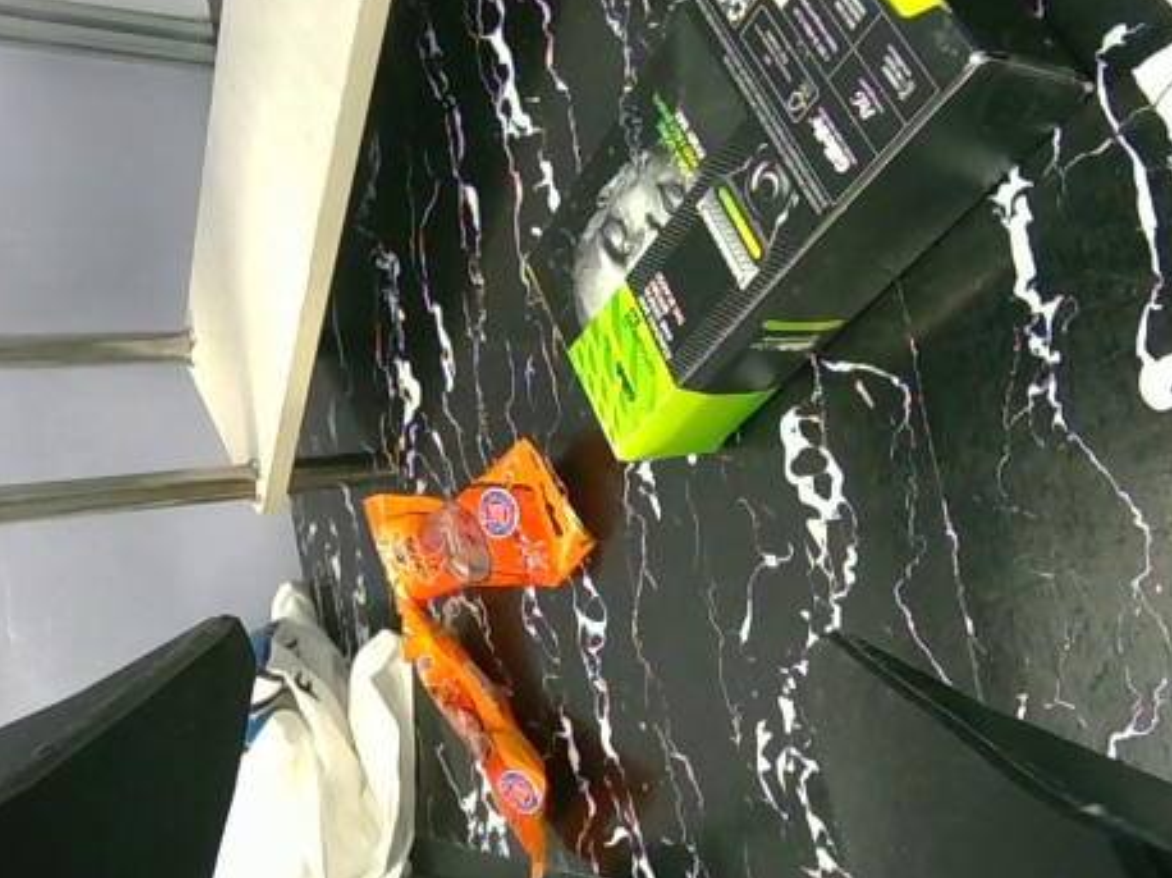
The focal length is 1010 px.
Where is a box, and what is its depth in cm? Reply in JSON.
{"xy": [848, 80], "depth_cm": 27.3}
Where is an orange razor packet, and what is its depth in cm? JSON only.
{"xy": [461, 692], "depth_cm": 56.5}
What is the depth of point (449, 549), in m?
0.533
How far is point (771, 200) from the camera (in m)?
0.300
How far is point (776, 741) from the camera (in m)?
0.402
